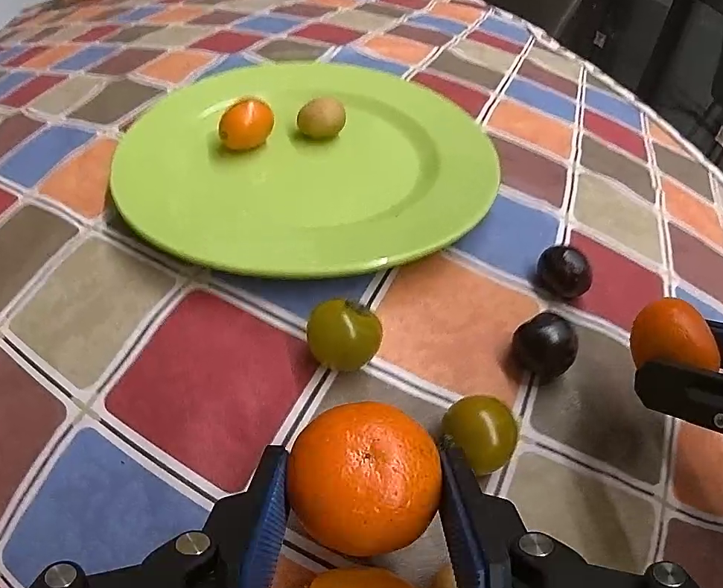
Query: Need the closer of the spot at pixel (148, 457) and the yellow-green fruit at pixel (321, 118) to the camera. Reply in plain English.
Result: When the spot at pixel (148, 457) and the yellow-green fruit at pixel (321, 118) are compared by distance to the camera, the closer is the spot at pixel (148, 457).
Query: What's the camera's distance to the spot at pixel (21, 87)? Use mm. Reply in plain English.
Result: Measured from the camera, the spot at pixel (21, 87) is 349 mm away.
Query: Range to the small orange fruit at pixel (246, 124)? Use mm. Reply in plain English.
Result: Looking through the camera, the small orange fruit at pixel (246, 124) is about 240 mm away.
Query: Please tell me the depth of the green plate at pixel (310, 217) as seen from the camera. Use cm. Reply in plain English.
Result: From the viewpoint of this photo, the green plate at pixel (310, 217) is 22.3 cm away.
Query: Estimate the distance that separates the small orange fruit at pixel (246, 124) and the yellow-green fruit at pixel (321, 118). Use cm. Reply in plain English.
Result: A string stretched from the small orange fruit at pixel (246, 124) to the yellow-green fruit at pixel (321, 118) would measure 4.4 cm.
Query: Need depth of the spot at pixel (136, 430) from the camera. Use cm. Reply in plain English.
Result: The camera sees the spot at pixel (136, 430) at a depth of 14.9 cm.
